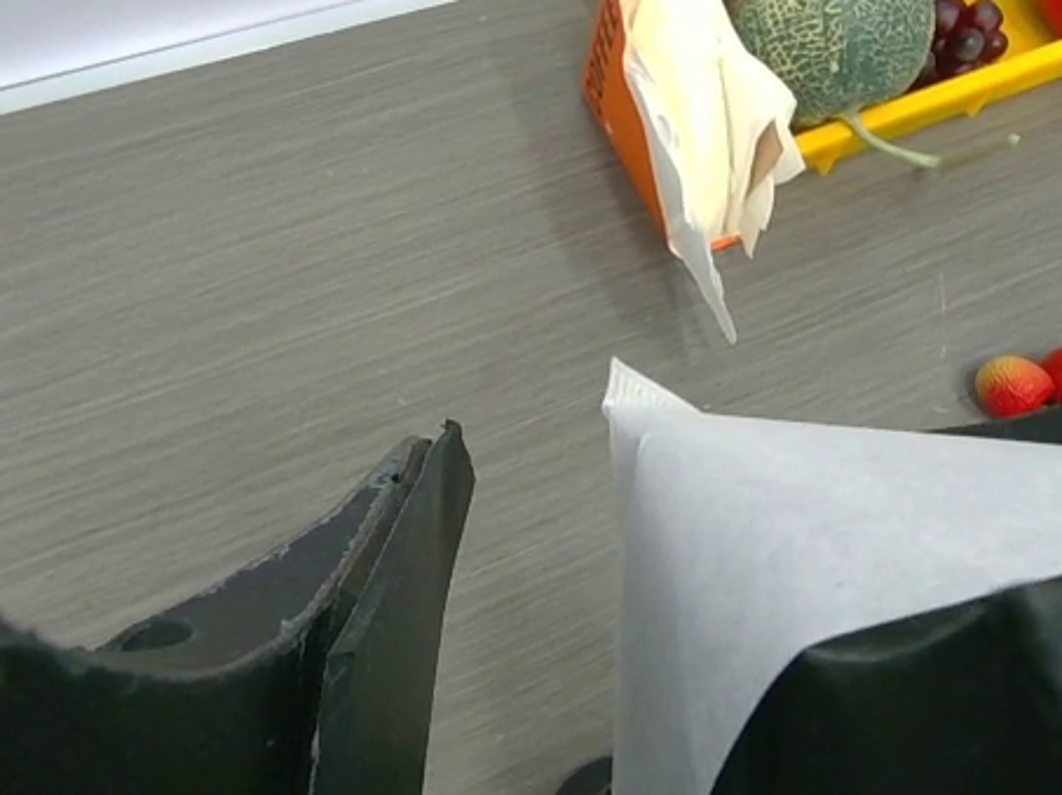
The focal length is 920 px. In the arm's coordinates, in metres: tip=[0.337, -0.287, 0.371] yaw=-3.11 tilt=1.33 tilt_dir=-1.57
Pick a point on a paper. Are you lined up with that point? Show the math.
Paper: at (716, 111)
Spot straight below the gripper: (480, 693)
Gap right in the image ~ 0.116 m
Gap up in the image ~ 0.292 m
Image right, in the arm's axes = (cos(yaw), sin(yaw)) = (cos(-3.11), sin(-3.11)) = (-1.000, -0.032)
Image up, in the arm's axes = (-sin(yaw), cos(yaw)) = (0.032, -1.000)
Move = gap right * image right + gap up * image up = 0.116 * (-1.000, -0.032) + 0.292 * (0.032, -1.000) = (-0.107, -0.296) m
Goal = tip + move = (0.337, -0.287) + (-0.107, -0.296) = (0.230, -0.583) m
Distance to move = sqrt((-0.107)**2 + (-0.296)**2) = 0.315 m
Lined up (within 0.02 m)? 0.315 >= 0.02, so no
